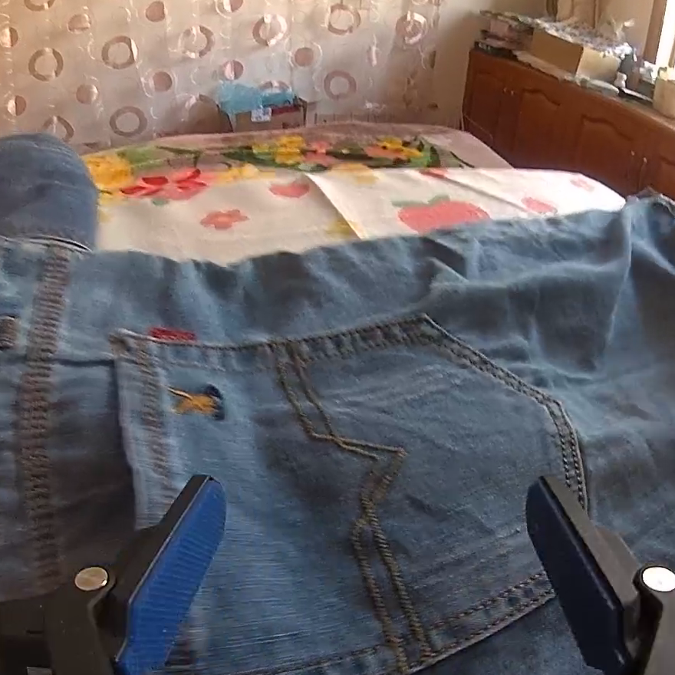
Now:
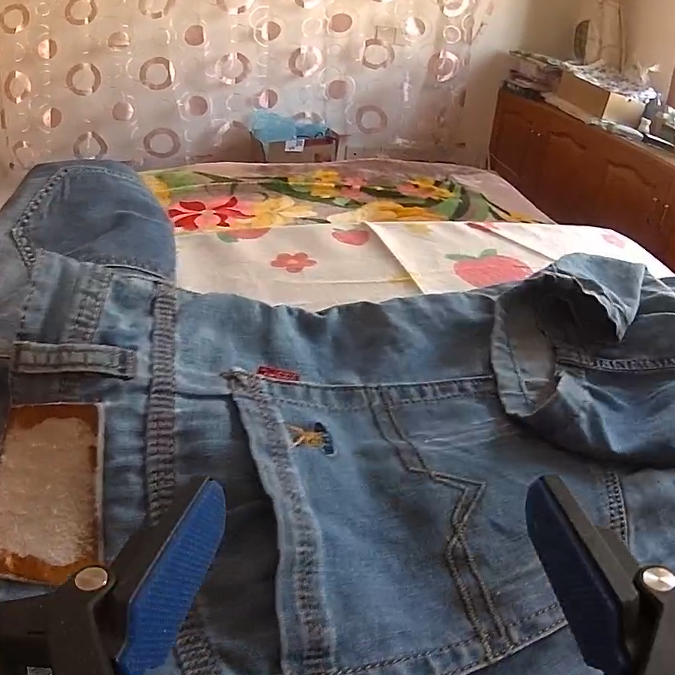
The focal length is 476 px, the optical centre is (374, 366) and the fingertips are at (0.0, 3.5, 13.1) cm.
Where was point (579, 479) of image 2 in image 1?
[527, 442]
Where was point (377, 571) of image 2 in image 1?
[267, 559]
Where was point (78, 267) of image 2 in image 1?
out of view
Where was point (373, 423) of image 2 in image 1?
[278, 384]
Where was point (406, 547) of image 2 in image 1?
[305, 531]
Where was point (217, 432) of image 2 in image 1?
[92, 401]
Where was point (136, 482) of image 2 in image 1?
[11, 460]
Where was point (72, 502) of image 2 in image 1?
out of view
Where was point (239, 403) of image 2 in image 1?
[120, 368]
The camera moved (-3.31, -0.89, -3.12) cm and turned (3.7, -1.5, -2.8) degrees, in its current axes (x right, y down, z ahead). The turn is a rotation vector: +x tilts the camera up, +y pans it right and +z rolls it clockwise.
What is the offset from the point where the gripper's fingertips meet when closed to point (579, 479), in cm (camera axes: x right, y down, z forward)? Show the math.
Match in image 1: (527, 442)
Lens distortion: too large to triangulate
Estimated depth ≈ 20.1 cm
Right of the camera ≈ 9.5 cm
Down from the camera ≈ 5.2 cm
Offset = (right, down, depth) − fingertips = (9.5, 5.2, 20.1) − (0.0, 3.5, 13.1) = (9.5, 1.7, 7.0) cm
Would the fingertips close on that exact spot? no
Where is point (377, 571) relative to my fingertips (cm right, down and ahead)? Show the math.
Match in image 1: (267, 559)
Lens distortion: too large to triangulate
Estimated depth ≈ 15.8 cm
Right of the camera ≈ 0.1 cm
Down from the camera ≈ 7.3 cm
Offset = (right, down, depth) − fingertips = (0.1, 7.3, 15.8) − (0.0, 3.5, 13.1) = (0.1, 3.8, 2.7) cm
Would the fingertips close on that exact spot? no
